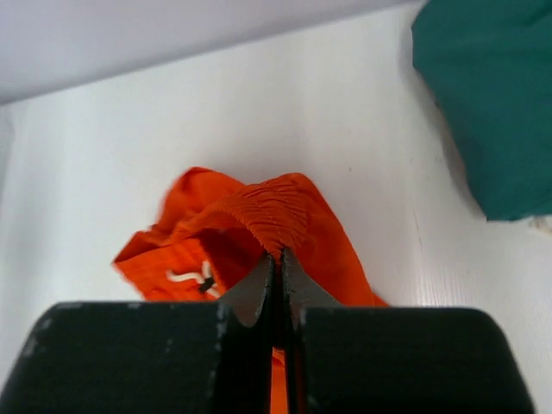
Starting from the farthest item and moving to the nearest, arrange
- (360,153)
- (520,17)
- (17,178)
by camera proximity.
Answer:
1. (17,178)
2. (360,153)
3. (520,17)

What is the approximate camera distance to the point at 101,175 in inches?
22.76

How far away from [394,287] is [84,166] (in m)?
0.54

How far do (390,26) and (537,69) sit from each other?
214mm

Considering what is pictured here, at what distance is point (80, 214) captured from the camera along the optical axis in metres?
0.58

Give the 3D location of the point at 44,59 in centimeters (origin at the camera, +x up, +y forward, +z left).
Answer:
(23.5, 53.5, 37.1)

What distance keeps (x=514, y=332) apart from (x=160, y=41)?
62.4 cm

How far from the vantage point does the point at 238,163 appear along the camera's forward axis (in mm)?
515

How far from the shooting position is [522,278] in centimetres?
39.7

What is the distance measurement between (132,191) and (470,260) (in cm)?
50.8

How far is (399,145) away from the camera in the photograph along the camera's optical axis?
0.46m

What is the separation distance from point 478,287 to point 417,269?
7.2 centimetres

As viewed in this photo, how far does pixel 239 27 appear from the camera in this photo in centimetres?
50.2

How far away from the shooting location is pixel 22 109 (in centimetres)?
65.0

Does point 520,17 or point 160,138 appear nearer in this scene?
point 520,17

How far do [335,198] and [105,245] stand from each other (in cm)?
37.9

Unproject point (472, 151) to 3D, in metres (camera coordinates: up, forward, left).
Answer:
(0.061, 0.370, -0.215)

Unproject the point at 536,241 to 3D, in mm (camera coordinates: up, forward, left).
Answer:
(-41, 400, -311)

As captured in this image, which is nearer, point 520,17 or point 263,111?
point 520,17

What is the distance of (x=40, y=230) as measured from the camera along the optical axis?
1.949 ft

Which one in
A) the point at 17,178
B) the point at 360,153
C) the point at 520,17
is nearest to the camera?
the point at 520,17

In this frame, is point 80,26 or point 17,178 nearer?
point 80,26

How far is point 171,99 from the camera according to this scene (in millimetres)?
566
